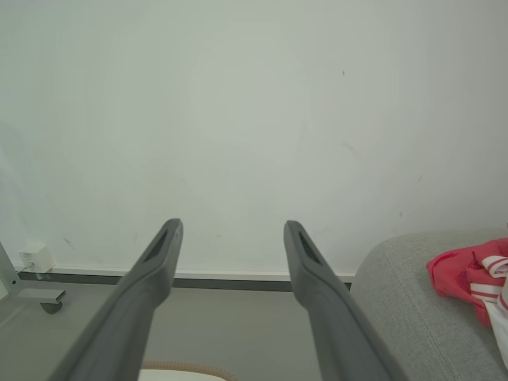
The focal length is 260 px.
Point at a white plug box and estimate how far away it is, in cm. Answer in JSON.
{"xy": [36, 257], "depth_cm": 88.9}
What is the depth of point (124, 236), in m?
0.834
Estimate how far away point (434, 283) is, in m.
0.300
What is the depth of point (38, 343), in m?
0.728
